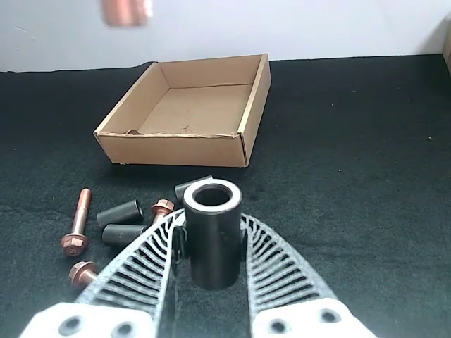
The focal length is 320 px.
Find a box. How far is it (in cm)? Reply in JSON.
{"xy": [192, 113], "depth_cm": 37.7}
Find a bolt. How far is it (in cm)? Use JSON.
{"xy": [82, 274], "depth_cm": 22.5}
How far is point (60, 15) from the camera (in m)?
0.49
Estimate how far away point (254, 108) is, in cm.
30.8
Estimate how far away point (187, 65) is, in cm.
40.1
